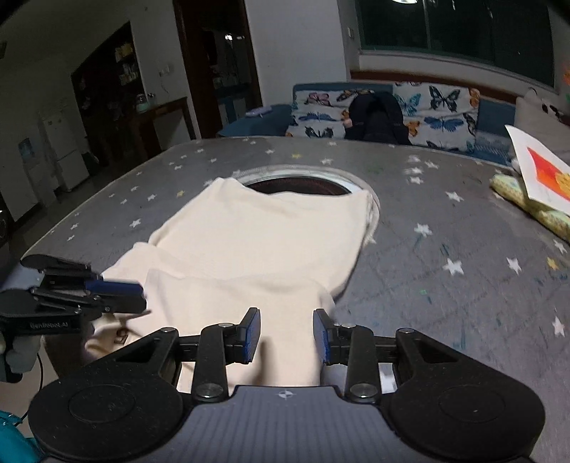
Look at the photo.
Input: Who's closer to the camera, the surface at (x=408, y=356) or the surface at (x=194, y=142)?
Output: surface at (x=408, y=356)
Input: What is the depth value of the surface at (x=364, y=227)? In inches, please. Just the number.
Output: 12.0
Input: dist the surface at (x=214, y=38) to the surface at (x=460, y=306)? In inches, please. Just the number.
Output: 168.5
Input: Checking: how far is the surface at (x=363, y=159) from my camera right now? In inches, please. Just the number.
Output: 19.0
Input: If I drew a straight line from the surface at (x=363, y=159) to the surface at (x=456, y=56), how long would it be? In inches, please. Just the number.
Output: 94.9
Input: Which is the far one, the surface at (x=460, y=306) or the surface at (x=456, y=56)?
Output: surface at (x=456, y=56)
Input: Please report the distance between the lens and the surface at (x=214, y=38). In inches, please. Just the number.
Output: 111.7
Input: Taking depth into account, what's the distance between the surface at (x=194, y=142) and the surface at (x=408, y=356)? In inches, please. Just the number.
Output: 35.7
